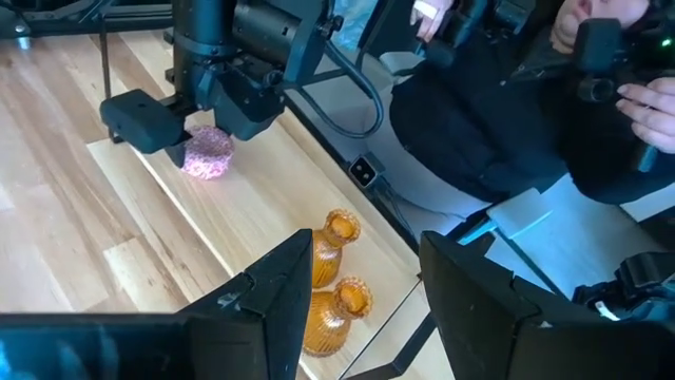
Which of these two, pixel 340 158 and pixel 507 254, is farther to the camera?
pixel 507 254

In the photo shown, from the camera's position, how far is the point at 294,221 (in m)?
0.442

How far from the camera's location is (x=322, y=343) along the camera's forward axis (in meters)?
0.351

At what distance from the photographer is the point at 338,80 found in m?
2.326

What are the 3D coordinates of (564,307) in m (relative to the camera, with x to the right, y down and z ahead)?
(0.041, 0.021, 0.061)

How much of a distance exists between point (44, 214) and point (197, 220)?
0.159 m

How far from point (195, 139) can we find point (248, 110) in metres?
0.117

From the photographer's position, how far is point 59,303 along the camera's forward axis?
1.076 ft

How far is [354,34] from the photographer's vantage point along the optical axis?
101.41 inches

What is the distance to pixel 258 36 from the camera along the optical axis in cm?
26.9

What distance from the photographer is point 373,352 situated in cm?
39.2

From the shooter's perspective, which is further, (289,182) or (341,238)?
(289,182)

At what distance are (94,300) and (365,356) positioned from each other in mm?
290

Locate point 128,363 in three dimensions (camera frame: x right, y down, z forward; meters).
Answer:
(-0.023, 0.018, 0.036)

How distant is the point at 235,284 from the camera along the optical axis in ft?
0.230

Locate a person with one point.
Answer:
[548,95]

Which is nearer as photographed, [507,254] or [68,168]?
[68,168]

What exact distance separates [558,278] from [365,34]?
7.005 feet
